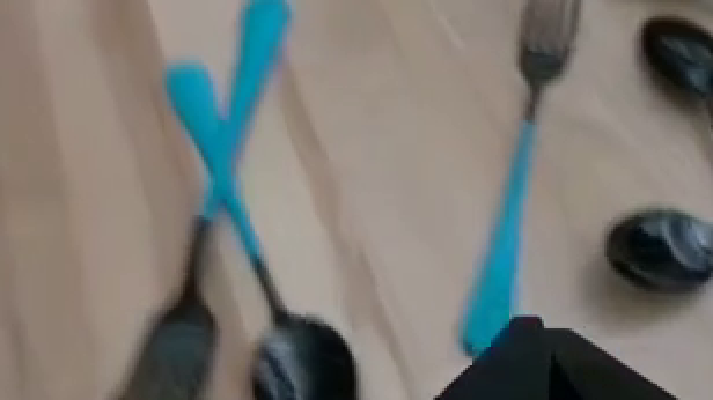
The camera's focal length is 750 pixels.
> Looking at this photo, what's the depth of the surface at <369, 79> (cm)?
31.2 centimeters.
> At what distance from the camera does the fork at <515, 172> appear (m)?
0.284 meters.
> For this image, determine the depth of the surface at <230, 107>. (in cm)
30.9 centimeters.
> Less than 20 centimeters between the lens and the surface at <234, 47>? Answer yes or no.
No.
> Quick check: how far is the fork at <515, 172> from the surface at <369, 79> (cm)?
7.3 centimeters.
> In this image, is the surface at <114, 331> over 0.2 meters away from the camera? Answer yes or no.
Yes.
